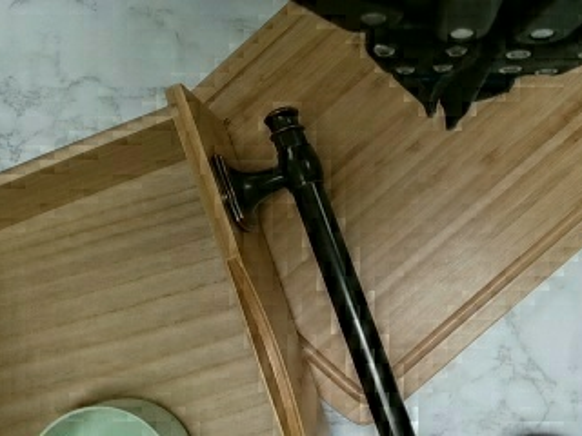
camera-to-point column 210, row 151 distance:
37.3 cm
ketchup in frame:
0
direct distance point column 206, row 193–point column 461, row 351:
22.4 cm
